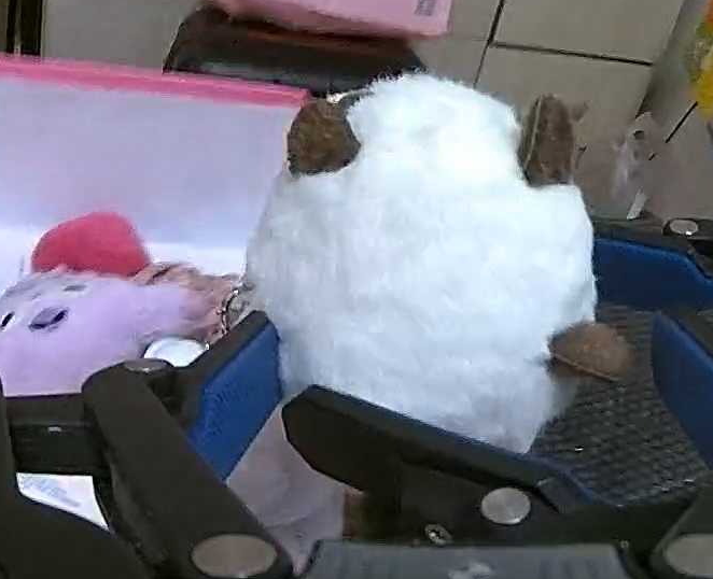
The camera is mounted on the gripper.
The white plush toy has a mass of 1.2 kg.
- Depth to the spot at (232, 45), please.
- 98 cm
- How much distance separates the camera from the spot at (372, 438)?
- 13 cm
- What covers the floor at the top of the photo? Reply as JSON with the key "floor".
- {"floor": "tiles"}
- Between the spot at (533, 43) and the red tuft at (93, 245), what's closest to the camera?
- the red tuft at (93, 245)
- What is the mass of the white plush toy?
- The white plush toy has a mass of 1.2 kg.
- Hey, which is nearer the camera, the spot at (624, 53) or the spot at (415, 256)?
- the spot at (415, 256)
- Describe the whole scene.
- A fluffy white plush toy with brown ear-like parts sits between the black and blue jaws of a gripper. To its left, a purple plush with a face and a red fuzzy part lies by a white surface with a pink edge. Light-coloured flooring is visible in the background.
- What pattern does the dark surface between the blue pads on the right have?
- A criss-cross grid
